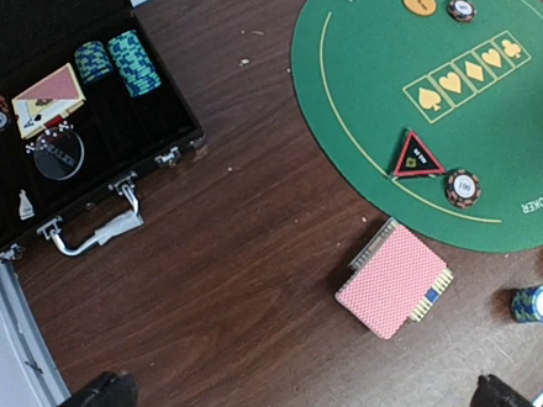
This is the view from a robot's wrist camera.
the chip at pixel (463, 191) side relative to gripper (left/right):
right
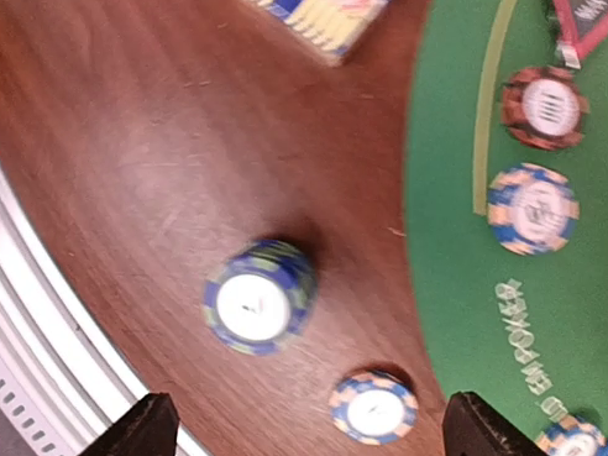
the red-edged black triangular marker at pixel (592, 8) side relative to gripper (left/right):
right
